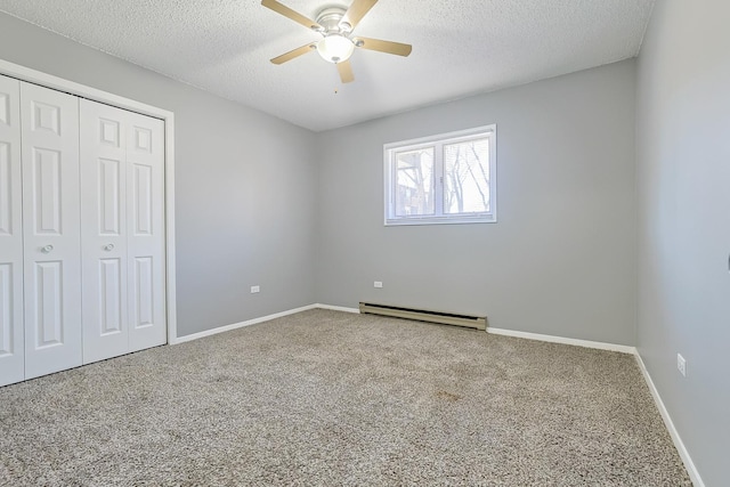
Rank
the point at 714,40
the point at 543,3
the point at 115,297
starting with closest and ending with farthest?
the point at 714,40, the point at 543,3, the point at 115,297

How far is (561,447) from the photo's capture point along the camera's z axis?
1.59 m

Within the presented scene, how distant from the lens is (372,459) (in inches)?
59.7

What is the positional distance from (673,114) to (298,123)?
13.1 ft

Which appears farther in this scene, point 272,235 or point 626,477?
point 272,235

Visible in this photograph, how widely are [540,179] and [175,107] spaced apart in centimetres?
377

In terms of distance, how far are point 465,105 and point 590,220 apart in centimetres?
181

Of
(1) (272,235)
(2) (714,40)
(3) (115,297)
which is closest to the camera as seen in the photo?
(2) (714,40)

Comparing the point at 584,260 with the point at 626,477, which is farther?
the point at 584,260

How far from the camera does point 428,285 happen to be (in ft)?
13.3

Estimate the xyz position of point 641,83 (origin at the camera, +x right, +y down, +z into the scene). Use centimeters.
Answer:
(225, -130, 267)

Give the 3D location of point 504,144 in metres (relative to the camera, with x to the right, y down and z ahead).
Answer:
(1.50, -1.07, 3.52)

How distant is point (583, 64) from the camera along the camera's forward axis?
3.02 metres

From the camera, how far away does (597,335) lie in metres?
3.06

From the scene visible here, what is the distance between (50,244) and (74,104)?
1.15 m

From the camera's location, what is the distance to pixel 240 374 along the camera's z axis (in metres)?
2.50

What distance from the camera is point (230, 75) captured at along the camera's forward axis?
127 inches

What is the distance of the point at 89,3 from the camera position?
224cm

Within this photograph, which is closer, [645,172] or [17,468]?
[17,468]

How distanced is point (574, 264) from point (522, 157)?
1183 millimetres

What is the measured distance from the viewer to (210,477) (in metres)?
1.40

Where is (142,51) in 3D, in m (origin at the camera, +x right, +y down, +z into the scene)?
(-1.91, -1.64, 2.80)

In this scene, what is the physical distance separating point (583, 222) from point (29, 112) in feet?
15.4
